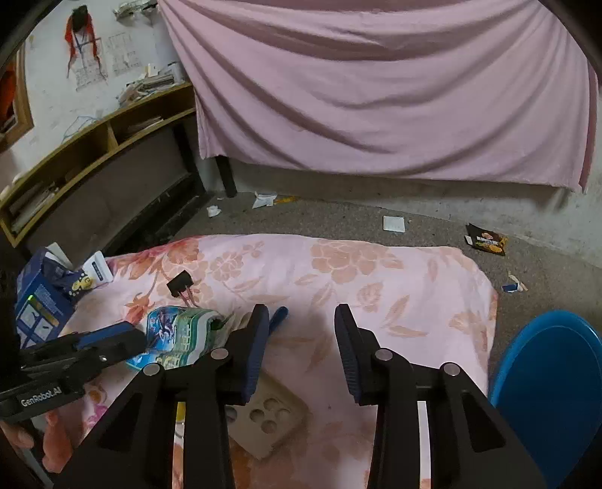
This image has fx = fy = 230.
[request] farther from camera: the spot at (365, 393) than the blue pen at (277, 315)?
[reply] no
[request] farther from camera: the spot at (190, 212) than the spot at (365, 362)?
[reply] yes
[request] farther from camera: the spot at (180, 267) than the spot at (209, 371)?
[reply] yes
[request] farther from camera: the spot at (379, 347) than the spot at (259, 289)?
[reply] no
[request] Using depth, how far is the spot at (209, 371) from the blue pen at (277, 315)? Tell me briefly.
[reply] About 102 mm.
